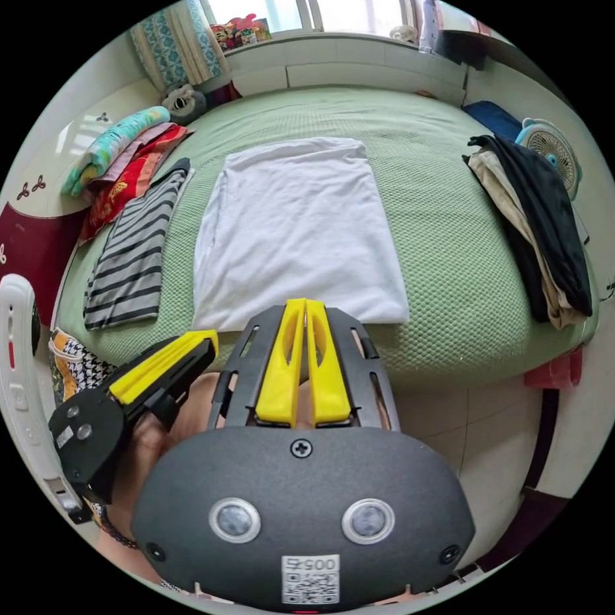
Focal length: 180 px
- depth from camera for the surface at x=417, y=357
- 17.6 cm.
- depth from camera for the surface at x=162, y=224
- 24.5 cm.
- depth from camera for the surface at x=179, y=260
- 24.6 cm.
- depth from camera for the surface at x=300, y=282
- 19.9 cm.
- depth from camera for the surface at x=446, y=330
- 16.9 cm.
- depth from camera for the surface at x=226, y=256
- 21.0 cm.
